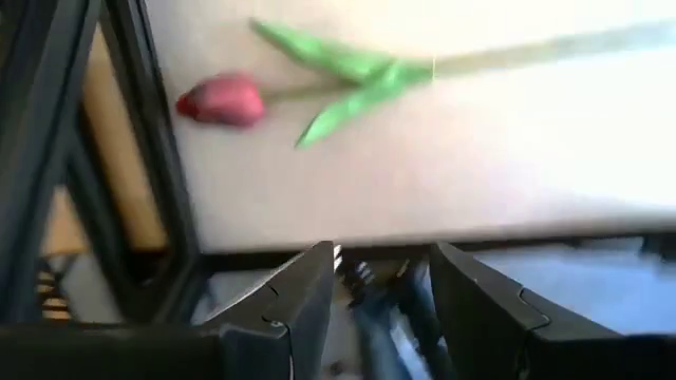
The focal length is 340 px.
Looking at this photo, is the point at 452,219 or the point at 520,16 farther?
the point at 452,219

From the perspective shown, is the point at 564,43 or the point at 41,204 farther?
the point at 564,43

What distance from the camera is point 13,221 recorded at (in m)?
0.118

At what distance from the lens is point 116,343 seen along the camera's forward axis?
3.5 centimetres

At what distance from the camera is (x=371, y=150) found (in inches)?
9.92

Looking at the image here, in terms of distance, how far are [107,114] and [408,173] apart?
0.701ft

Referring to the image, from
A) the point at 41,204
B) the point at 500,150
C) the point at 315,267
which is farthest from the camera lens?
the point at 500,150

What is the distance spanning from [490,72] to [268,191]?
179 millimetres

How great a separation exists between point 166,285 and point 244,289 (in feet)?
0.181

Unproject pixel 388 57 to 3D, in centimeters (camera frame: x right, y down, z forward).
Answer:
(3.1, -8.9, 22.4)

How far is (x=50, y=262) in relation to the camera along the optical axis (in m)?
0.266

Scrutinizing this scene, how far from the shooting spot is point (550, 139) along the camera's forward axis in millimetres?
256

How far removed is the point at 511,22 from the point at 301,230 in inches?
8.23

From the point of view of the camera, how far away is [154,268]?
0.849 feet

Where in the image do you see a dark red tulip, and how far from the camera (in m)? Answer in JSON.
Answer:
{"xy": [225, 100], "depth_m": 0.199}

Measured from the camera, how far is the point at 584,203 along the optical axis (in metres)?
0.283

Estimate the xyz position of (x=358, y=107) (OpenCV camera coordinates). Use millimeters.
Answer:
(12, -59, 233)

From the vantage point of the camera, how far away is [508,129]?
0.250 meters
